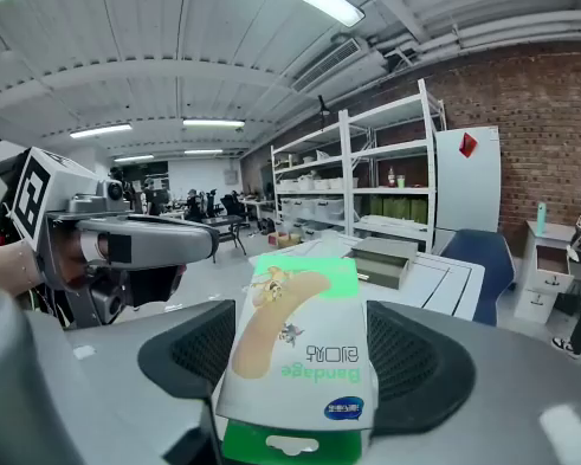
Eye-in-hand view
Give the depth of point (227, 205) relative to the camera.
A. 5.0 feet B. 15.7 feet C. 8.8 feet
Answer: B.
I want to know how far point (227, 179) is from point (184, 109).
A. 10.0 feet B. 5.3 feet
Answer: A.
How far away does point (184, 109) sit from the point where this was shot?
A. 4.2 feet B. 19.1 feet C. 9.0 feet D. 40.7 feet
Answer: C.
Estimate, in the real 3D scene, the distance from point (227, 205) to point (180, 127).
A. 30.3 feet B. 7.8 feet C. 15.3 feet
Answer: B.
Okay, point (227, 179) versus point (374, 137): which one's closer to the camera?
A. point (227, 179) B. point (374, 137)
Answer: B.
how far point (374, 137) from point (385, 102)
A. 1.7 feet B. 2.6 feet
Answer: A.
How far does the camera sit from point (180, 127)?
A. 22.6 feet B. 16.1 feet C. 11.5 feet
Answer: C.
